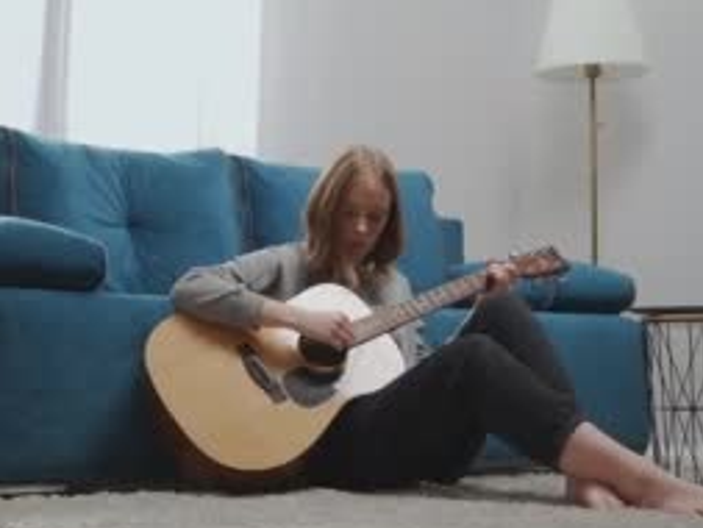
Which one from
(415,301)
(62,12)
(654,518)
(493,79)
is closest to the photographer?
(654,518)

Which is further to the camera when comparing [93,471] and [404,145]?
[404,145]

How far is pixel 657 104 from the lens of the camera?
4.87 metres

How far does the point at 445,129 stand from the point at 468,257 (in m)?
0.45

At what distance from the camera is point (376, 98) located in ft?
16.3

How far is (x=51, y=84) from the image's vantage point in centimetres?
424

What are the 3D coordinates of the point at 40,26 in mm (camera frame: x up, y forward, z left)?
(674, 4259, 882)

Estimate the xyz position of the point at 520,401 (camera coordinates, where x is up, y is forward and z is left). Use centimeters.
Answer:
(-21, 226, -26)

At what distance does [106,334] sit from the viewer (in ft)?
8.84

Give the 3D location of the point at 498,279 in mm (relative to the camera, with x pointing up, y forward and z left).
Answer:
(-26, 2600, -255)

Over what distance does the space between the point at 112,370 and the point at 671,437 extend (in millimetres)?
2106

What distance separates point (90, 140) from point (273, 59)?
67cm

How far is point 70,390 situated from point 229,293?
0.34 metres

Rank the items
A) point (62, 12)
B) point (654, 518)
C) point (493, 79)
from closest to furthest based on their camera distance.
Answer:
point (654, 518) → point (62, 12) → point (493, 79)

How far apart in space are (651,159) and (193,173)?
2.02 meters

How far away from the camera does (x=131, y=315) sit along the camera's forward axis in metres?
2.74

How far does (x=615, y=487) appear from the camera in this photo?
2.18 meters

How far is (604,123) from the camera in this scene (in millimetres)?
5024

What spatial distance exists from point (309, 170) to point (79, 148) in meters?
0.67

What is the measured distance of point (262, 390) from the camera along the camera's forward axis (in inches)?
99.4

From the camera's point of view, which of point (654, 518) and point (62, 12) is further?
point (62, 12)

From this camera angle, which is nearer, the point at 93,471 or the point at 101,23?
the point at 93,471

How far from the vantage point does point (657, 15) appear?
4.90 m
